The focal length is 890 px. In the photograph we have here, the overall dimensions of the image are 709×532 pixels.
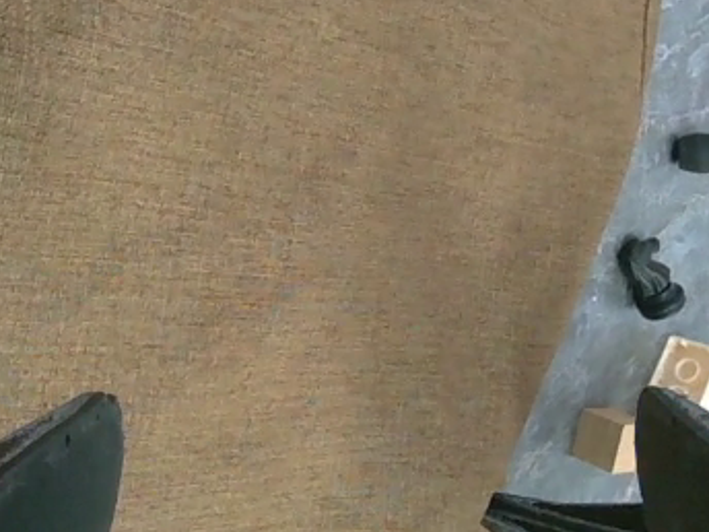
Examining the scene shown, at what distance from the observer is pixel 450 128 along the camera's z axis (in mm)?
330

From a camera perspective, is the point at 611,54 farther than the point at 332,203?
Yes

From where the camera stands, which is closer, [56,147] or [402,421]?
[56,147]

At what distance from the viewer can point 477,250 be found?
35.4 cm

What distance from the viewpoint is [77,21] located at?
0.231 meters

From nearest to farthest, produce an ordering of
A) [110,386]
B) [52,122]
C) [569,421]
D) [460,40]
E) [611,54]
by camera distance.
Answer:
[52,122] < [110,386] < [460,40] < [611,54] < [569,421]

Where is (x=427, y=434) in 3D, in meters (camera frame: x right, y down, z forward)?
(0.030, 0.068, 0.359)

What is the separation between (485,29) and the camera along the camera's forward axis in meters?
0.331

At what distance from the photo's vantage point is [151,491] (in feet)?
0.904

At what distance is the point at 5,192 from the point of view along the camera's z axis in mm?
227

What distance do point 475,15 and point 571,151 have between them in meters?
0.086

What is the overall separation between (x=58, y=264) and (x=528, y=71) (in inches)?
7.87

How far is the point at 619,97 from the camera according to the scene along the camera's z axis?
39.8 centimetres

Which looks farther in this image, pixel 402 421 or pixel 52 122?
pixel 402 421

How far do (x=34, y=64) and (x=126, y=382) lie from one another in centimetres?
9.3

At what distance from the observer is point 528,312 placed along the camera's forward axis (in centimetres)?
38.7

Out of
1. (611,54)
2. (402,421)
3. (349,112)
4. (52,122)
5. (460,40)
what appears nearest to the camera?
(52,122)

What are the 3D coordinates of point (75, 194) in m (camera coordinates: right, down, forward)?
(-0.074, -0.019, 0.239)

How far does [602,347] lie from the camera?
0.436m

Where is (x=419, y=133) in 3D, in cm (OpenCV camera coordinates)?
(2.3, -4.7, 31.9)

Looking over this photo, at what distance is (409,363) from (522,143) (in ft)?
0.328

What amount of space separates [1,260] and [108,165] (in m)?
0.038
